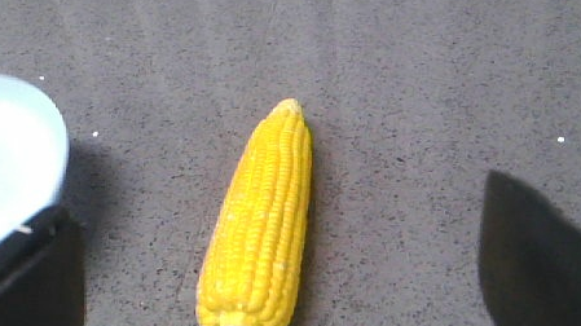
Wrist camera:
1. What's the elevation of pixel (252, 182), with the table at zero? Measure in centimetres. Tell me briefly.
Its height is 4.5 centimeters.
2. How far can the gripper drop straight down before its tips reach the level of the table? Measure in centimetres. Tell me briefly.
I'd estimate 20.7 centimeters.
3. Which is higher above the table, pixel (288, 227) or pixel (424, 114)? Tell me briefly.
Pixel (288, 227) is higher.
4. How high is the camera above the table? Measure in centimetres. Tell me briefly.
It's 29.9 centimeters up.
